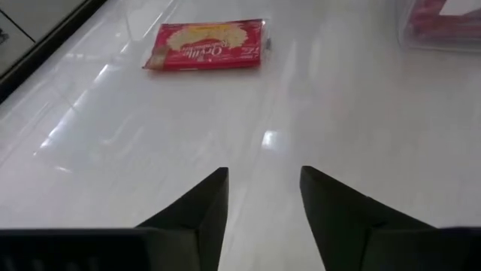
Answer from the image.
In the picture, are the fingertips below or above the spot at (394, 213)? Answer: The fingertips appear above the spot at (394, 213) in the picture.
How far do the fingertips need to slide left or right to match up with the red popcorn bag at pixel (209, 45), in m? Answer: 0.057 metres to the left to line up with the red popcorn bag at pixel (209, 45).
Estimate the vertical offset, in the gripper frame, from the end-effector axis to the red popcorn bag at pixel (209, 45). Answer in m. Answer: Looks like 0.061 metres up.
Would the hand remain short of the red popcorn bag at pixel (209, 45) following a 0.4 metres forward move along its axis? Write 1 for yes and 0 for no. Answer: 0
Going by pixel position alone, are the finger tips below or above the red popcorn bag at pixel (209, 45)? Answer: In the photo, the finger tips are below the red popcorn bag at pixel (209, 45).
